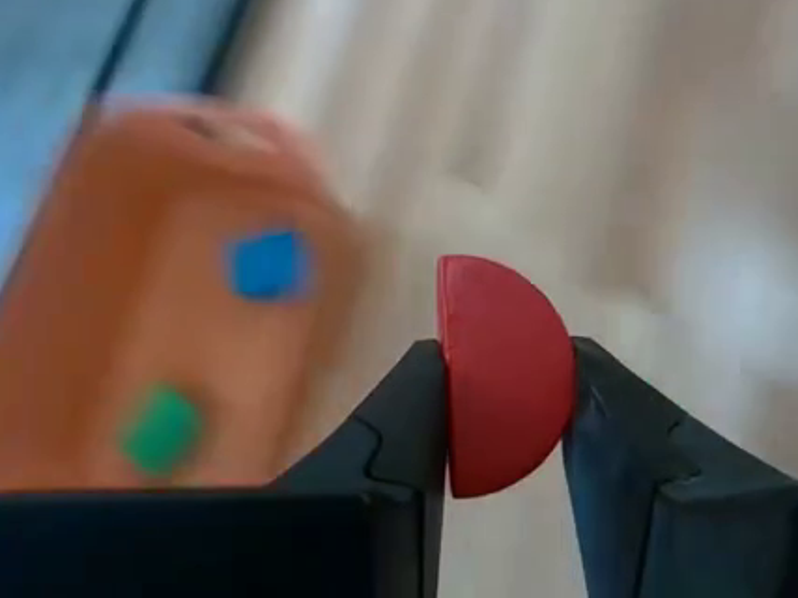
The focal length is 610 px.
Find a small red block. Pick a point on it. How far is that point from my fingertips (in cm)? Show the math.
Where the fingertips would meet: at (501, 373), depth ≈ 11.0 cm
Small red block: at (501, 374), depth ≈ 9.2 cm
Ahead = object depth - fingertip depth = 9.2 - 11.0 = -1.8 cm
Right of the fingertips ≈ -0.2 cm
Down from the fingertips ≈ -0.3 cm
Straight-line distance = √(ahead² + right² + down²) = √((-1.8)² + (-0.2)² + (-0.3)²) = 1.8 cm
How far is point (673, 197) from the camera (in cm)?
26.9
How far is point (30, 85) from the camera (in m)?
1.891
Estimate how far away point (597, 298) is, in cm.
26.7
